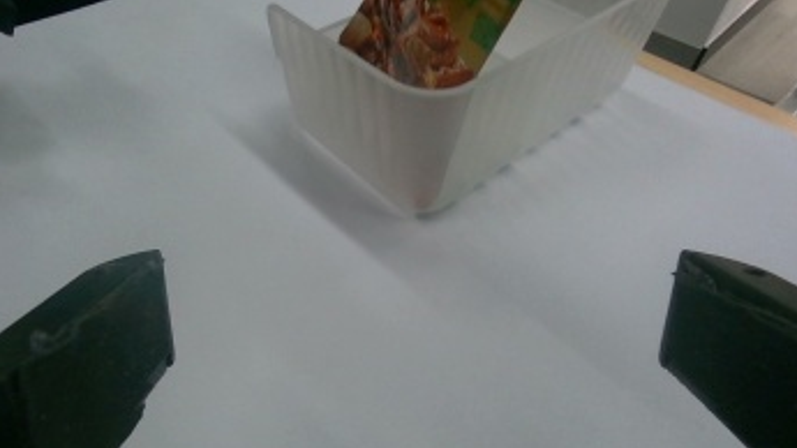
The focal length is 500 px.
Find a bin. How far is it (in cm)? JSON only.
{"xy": [437, 135], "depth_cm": 22.8}
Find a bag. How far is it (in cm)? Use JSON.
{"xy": [435, 15], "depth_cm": 24.3}
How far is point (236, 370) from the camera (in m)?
0.230
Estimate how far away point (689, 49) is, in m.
1.533
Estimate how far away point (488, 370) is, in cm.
22.9
